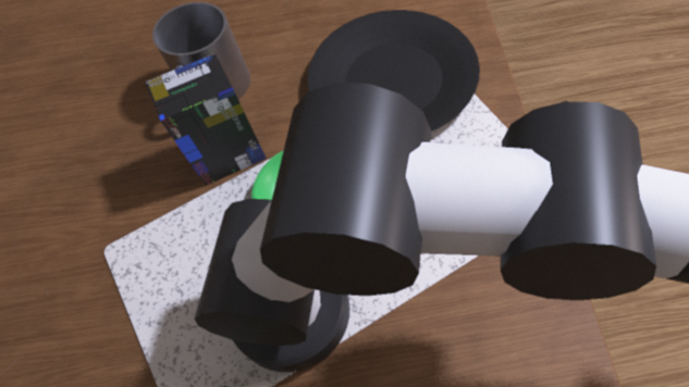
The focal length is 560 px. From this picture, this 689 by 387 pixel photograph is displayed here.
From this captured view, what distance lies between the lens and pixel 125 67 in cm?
82.6

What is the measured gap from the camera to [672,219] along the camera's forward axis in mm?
321

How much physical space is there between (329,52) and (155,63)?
0.254 meters

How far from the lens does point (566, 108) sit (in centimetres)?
34.8

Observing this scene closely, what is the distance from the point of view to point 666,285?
1.148m

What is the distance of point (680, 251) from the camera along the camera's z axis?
324 mm

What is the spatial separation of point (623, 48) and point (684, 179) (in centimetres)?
135.2

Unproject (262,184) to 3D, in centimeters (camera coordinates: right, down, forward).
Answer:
(-9.4, -1.1, 66.4)

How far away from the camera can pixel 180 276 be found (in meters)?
0.640

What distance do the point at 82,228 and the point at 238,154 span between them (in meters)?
0.206

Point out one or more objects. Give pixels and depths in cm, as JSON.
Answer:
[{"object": "mug", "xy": [197, 34], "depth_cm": 76.4}, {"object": "plate", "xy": [403, 61], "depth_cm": 75.2}, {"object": "box", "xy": [206, 119], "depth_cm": 61.6}]

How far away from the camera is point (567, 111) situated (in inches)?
13.64

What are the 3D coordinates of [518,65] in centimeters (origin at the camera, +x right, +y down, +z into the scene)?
(48.5, -35.6, 151.9)

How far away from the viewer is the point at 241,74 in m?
0.749

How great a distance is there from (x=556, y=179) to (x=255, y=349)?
34.7 centimetres
